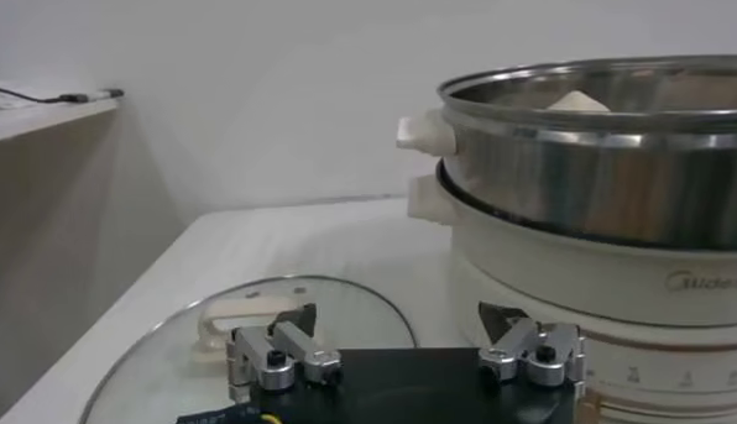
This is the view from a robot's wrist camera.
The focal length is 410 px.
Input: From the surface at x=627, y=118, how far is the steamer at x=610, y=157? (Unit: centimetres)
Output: About 2.1 centimeters.
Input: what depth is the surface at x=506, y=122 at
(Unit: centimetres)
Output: About 24.2 centimeters.
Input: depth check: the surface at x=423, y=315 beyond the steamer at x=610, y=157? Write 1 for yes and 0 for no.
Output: 1
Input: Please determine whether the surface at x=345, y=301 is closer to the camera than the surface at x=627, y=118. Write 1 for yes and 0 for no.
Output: 0
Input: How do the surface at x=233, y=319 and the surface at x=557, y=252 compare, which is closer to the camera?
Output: The surface at x=557, y=252.
